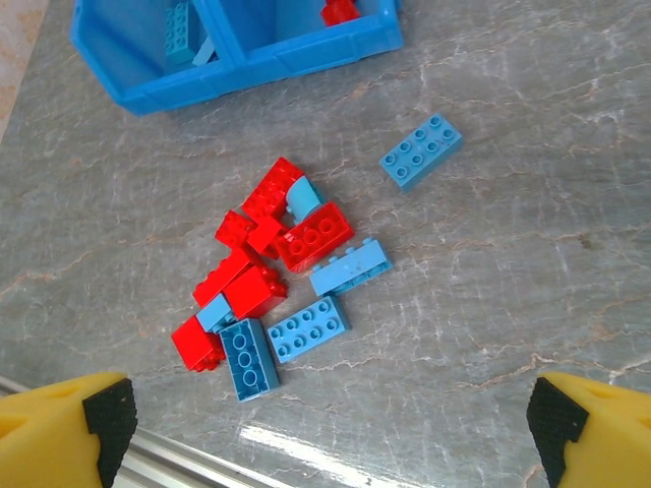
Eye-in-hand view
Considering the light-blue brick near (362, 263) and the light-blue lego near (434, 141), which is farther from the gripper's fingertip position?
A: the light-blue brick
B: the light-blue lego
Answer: B
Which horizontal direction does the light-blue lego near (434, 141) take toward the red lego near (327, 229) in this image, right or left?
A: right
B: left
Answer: B
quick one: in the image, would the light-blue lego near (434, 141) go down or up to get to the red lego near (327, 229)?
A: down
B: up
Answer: A
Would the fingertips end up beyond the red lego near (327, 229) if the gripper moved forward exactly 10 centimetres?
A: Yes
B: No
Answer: B
